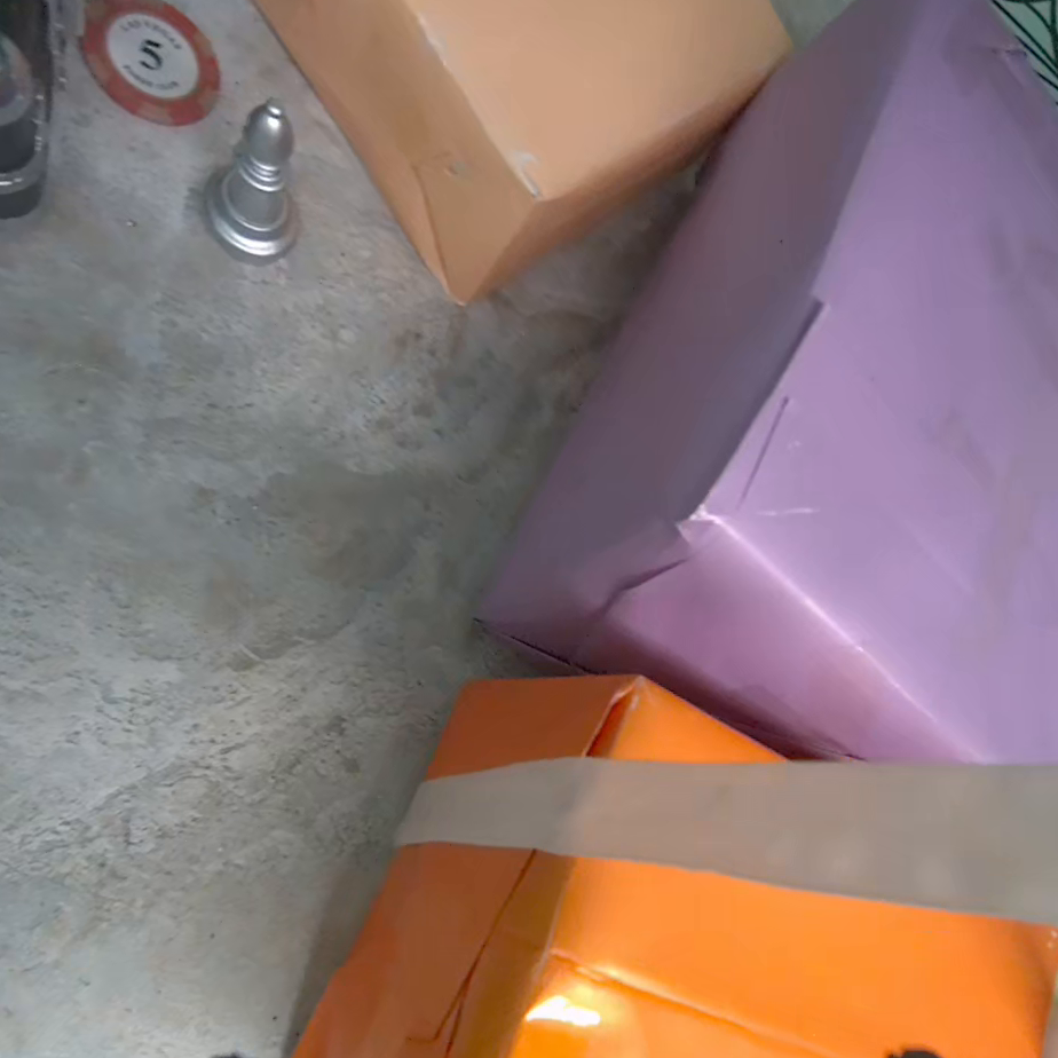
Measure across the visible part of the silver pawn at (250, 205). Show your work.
Physical span ≈ 4.1 cm
Edge pixels: (246, 121), (253, 261)
Apparent span = √((253 − 246)² + (261 − 121)²) = 140 px
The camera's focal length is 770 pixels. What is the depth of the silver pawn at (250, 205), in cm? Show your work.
Distance from the camera = focal length × physical span ÷ apparent span = 770 × 4.1 ÷ 140 = 22.5 cm
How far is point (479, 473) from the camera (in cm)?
28.8
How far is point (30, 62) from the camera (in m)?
0.183
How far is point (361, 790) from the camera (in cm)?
25.2
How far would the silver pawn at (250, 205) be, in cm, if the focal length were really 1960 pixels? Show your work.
Distance from the camera = focal length × physical span ÷ apparent span = 1960 × 4.1 ÷ 140 = 57.4 cm
